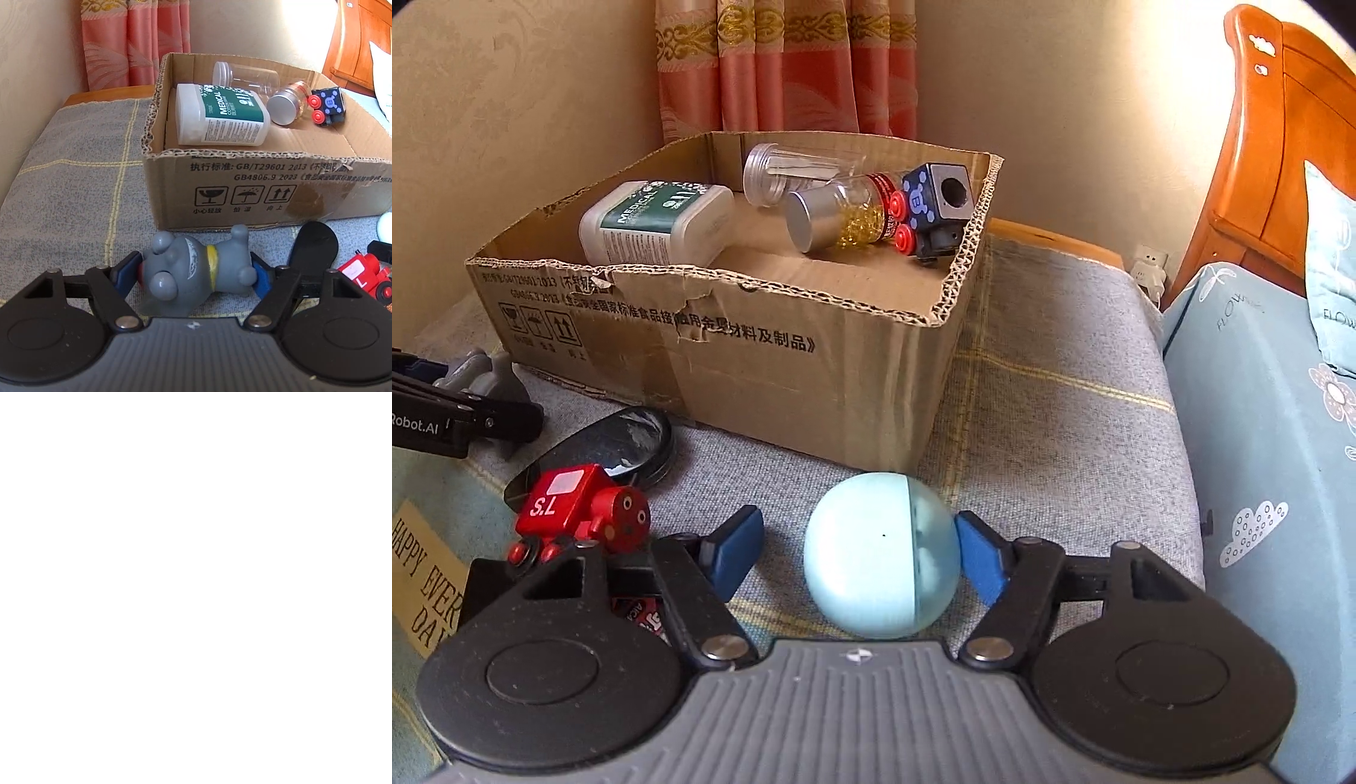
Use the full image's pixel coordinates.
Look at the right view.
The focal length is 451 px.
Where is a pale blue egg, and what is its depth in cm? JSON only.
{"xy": [882, 555], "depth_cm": 11.7}
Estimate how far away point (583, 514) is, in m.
0.123
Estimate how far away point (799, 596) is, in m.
0.144
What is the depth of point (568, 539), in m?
0.112
